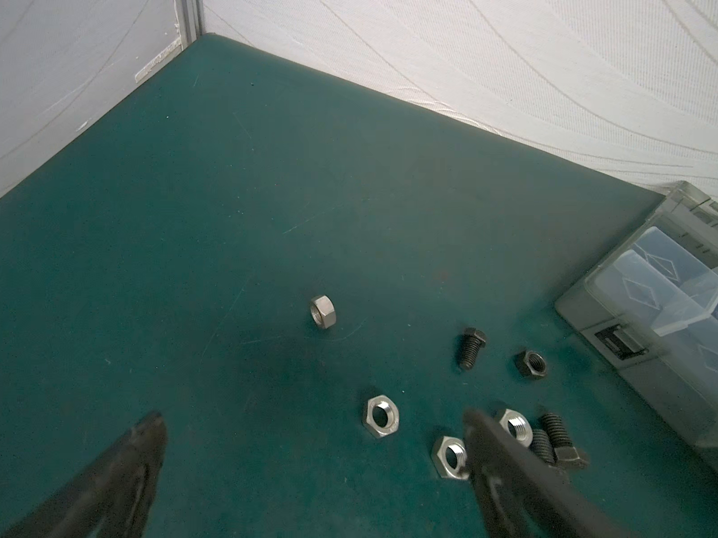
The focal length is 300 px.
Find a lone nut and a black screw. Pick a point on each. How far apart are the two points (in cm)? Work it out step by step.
Lone nut: at (323, 310), depth ~ 24.1 cm
Black screw: at (469, 346), depth ~ 25.6 cm
Gap across the image ~ 12.8 cm
Depth gap = 25.6 - 24.1 = 1.5 cm
Total distance = sqrt(gap across the image**2 + depth gap**2) = sqrt(12.8**2 + 1.5**2) = 12.9 cm
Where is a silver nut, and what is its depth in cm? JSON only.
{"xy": [451, 456], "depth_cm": 21.7}
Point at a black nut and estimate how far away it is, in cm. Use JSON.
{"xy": [531, 363], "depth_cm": 26.6}
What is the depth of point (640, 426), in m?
0.25
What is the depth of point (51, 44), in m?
0.32
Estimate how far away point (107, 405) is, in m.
0.20
